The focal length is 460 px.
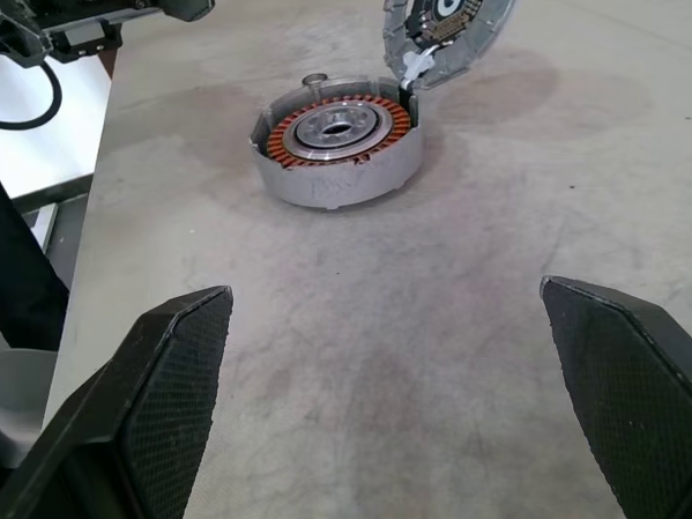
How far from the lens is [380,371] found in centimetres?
17.1

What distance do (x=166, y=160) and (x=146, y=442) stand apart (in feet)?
0.931

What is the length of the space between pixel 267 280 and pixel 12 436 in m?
0.229

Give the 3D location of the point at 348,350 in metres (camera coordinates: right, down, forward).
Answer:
(0.001, 0.036, 0.180)

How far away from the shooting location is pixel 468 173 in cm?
24.0

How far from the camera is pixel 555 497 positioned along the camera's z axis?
130 mm

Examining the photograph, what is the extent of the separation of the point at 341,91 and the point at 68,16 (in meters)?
0.152

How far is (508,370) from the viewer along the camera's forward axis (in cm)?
15.9

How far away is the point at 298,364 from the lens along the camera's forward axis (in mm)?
181

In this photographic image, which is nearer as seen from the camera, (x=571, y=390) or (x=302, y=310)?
(x=571, y=390)

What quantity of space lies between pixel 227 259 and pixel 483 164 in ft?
0.472

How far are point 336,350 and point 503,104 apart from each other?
7.66 inches

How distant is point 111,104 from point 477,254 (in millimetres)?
356

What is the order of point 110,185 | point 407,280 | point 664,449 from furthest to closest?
point 110,185
point 407,280
point 664,449

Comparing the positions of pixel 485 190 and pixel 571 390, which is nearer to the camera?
pixel 571 390

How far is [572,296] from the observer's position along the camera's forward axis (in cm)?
8.8

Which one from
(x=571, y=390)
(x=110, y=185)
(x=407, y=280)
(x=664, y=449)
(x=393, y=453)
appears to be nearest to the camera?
(x=664, y=449)

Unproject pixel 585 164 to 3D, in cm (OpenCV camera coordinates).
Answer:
(12.1, -4.8, 22.8)

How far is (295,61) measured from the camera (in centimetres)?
37.7

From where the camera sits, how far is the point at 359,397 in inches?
6.51

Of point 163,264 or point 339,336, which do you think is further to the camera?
point 163,264

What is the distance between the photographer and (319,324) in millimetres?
192

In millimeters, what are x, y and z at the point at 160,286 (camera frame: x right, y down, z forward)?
(-93, 13, 229)
